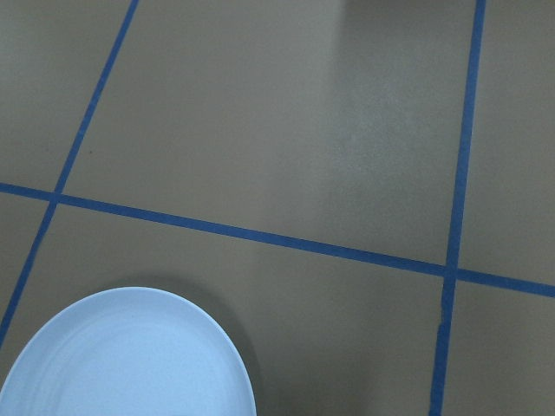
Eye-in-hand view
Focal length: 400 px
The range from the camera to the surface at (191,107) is 43.4 cm.
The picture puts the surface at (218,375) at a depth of 34.7 cm.
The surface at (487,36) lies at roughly 41.1 cm from the camera.
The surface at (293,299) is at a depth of 36.3 cm.
